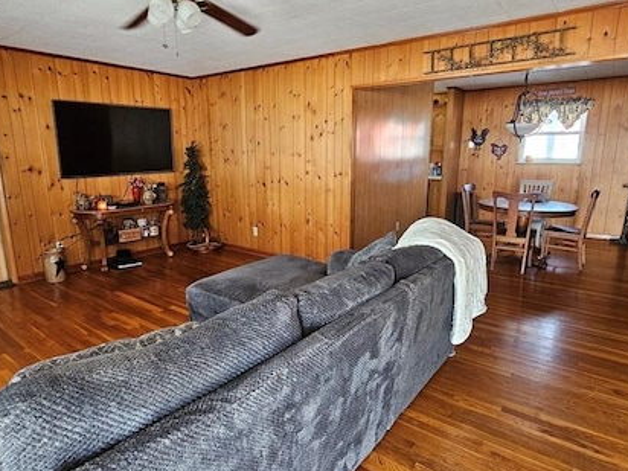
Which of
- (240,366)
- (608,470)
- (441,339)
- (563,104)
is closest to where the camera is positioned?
(240,366)

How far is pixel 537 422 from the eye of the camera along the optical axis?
2.08 m

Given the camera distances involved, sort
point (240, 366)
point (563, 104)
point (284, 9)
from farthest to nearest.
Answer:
point (563, 104) → point (284, 9) → point (240, 366)

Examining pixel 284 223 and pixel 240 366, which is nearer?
pixel 240 366

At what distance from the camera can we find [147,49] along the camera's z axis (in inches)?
157

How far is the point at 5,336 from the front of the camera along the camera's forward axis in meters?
2.96

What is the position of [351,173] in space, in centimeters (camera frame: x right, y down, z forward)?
(40, -68, 434)

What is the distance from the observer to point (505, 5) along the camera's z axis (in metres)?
2.86

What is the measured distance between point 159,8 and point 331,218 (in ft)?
9.54

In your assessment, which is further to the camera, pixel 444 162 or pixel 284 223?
pixel 444 162

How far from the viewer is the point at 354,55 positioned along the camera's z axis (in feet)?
13.4

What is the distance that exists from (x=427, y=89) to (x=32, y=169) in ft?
16.1

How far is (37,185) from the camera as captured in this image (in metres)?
4.17

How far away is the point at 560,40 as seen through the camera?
306 cm

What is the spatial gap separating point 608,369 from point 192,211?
4712 millimetres

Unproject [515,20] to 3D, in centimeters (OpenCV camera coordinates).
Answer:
(158, -169, 317)

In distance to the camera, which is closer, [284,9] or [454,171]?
[284,9]

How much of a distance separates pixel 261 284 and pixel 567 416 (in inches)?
73.5

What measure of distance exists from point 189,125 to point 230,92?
0.82 meters

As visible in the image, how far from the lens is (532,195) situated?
428 cm

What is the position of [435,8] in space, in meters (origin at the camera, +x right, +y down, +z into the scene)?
(0.88, -1.65, 2.91)

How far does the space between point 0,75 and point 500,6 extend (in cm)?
445

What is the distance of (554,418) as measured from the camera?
2.11m
